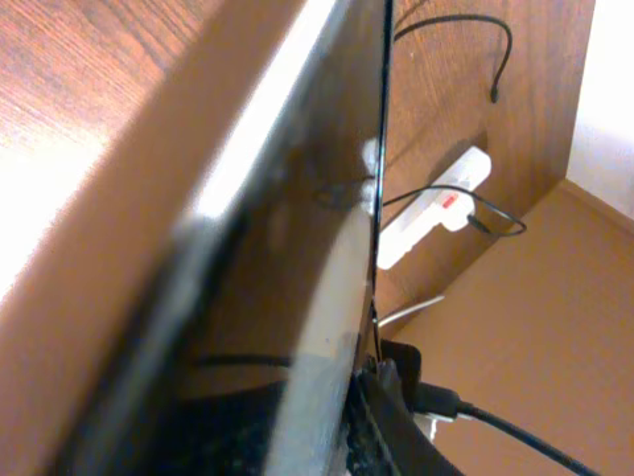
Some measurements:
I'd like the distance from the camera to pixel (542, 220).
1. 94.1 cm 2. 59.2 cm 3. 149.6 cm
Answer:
1.
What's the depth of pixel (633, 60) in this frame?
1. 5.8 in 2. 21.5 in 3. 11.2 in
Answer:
2.
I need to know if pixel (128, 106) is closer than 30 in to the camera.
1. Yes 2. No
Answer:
1.
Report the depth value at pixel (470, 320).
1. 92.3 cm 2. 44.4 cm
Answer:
1.
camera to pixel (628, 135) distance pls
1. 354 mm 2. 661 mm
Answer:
2.
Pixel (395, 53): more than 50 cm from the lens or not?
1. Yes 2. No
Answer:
2.
